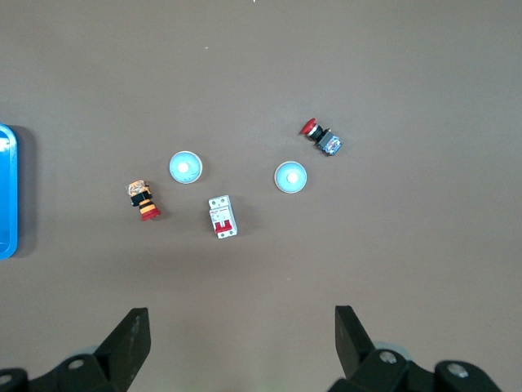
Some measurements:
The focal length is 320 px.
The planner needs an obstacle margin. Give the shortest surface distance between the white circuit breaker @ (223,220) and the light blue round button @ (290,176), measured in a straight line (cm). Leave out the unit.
9.5
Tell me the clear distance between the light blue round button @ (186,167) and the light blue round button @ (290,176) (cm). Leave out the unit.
14.3
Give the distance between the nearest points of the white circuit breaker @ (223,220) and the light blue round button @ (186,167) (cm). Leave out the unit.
4.8
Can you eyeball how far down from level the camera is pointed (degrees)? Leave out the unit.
84
